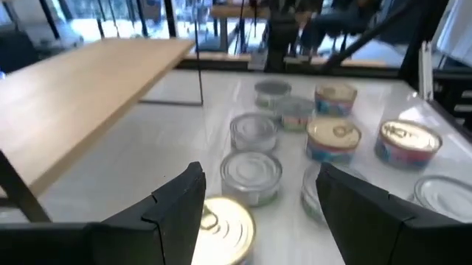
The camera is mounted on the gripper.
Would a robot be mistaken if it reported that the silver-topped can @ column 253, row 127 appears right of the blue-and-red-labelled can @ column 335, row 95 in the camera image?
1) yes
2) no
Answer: 1) yes
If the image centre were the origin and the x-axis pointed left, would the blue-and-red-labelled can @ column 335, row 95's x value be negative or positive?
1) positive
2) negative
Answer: 2) negative
